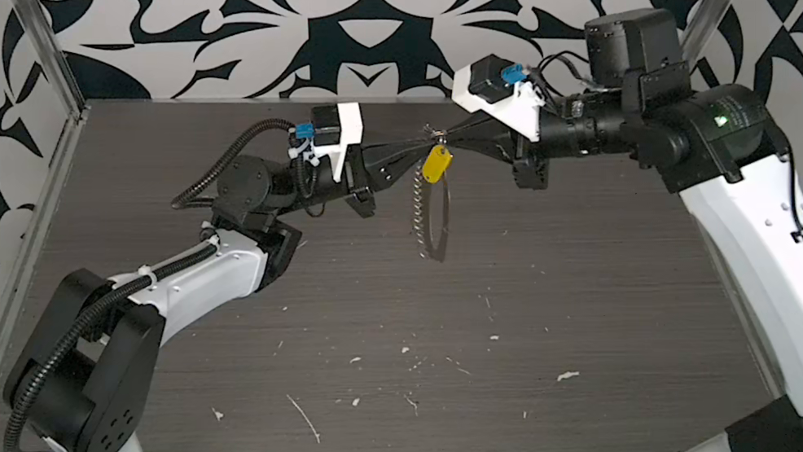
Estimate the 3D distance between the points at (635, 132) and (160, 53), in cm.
92.0
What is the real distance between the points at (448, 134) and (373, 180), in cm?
9.5
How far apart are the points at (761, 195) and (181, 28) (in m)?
0.953
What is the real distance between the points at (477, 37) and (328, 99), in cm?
32.2
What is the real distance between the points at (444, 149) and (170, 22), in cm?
70.2
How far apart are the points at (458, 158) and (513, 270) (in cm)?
44.4
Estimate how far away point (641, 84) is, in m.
0.491
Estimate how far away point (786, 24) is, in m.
0.936
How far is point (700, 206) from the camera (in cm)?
46.4
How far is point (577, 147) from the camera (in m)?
0.554
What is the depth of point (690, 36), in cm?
113.6
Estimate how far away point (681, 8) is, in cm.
112.1
